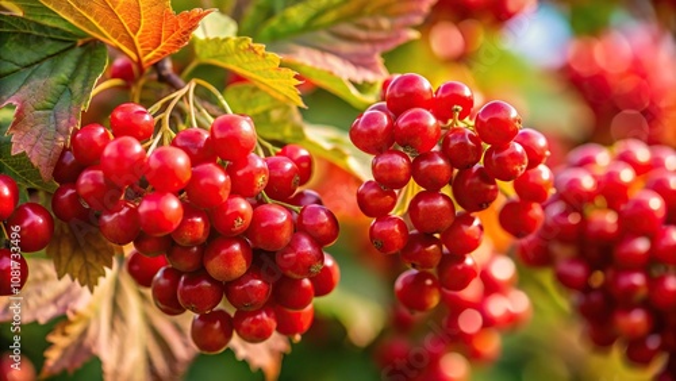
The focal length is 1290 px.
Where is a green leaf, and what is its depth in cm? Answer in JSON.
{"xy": [250, 65], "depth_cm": 28.1}
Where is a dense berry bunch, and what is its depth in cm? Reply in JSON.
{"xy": [204, 222], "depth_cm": 25.6}
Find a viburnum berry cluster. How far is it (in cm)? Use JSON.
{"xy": [449, 197], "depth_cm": 27.1}
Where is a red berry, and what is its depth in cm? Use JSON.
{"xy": [227, 258], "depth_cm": 25.8}
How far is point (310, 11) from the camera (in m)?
0.337
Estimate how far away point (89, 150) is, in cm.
25.7
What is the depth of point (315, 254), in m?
0.264
